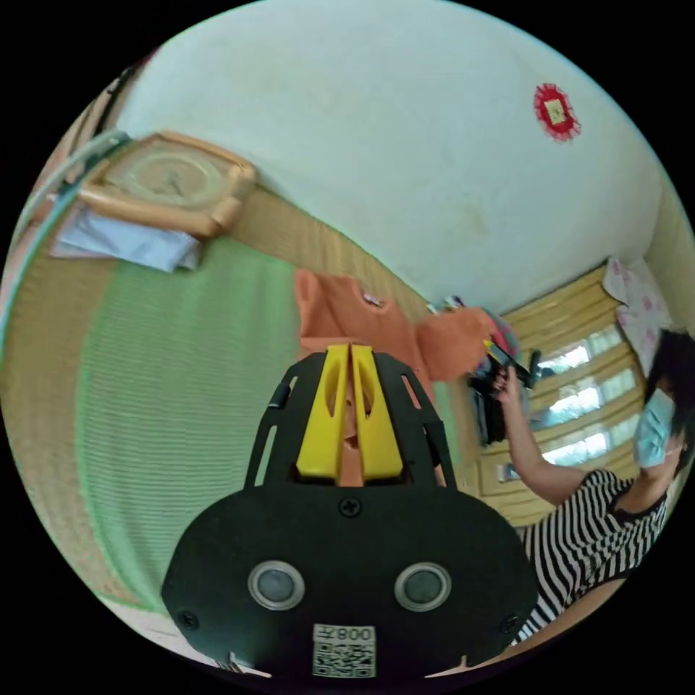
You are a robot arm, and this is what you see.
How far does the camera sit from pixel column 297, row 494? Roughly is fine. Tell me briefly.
It's 49mm away.

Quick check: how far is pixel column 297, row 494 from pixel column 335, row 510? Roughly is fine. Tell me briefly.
Approximately 12mm.

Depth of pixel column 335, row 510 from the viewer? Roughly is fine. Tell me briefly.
Approximately 46mm.

